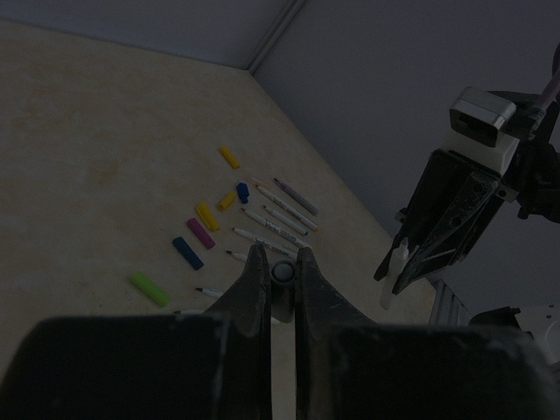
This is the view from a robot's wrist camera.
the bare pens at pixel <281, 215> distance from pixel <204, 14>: 0.455 m
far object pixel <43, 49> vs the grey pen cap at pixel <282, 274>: Pixel <43, 49>
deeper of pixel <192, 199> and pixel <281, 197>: Pixel <281, 197>
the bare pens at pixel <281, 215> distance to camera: 0.538 m
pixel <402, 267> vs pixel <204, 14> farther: Pixel <204, 14>
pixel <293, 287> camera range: 0.105 m
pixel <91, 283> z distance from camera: 0.293 m
